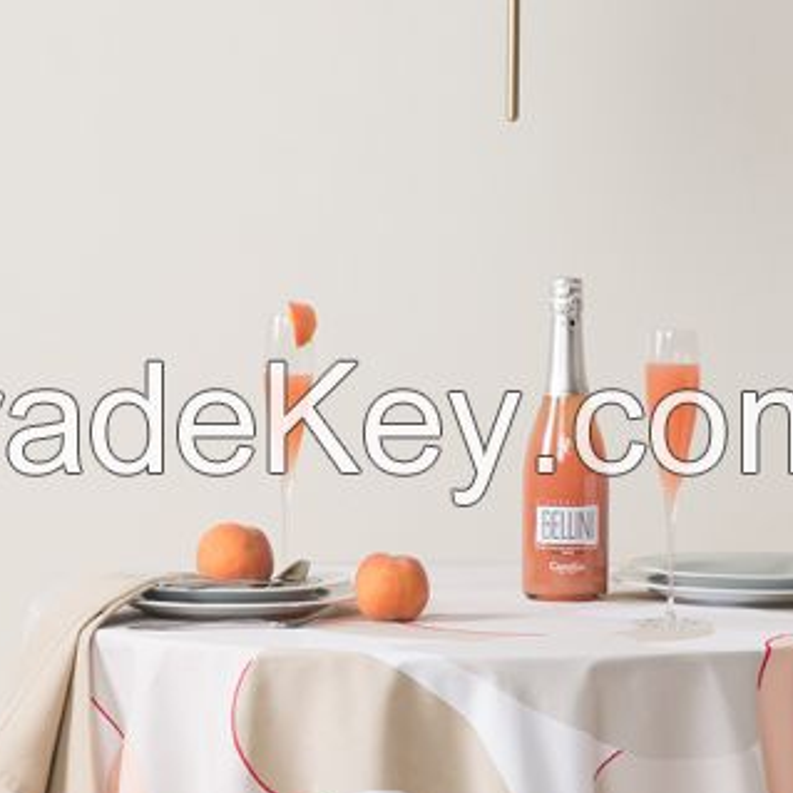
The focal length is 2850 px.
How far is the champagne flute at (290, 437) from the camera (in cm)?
283.4
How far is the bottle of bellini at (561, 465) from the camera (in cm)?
283.2
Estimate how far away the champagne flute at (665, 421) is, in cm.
269.1
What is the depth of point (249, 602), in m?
2.686
